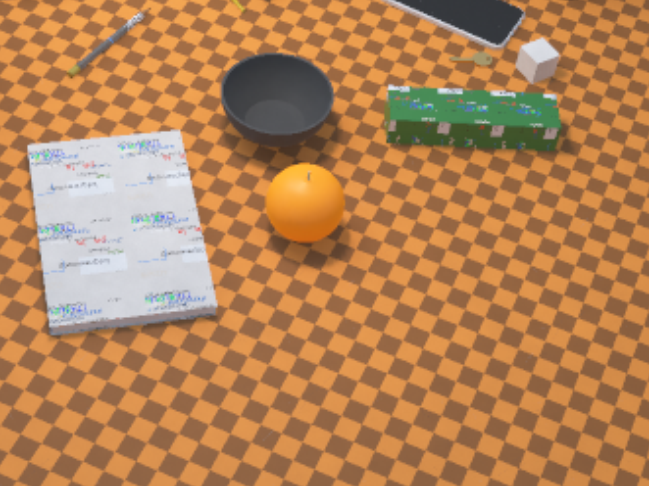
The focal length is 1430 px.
I want to know how far the point at 99,273 is from the camera. Answer: 1.32 meters
I want to know how far the book at pixel 118,232 is from the camera. Answer: 1.35 meters
I want to know how far the point at 591,144 is from the camera. Answer: 1.50 meters
I want to know how far the point at 440,20 is from the camera. Answer: 1.58 meters
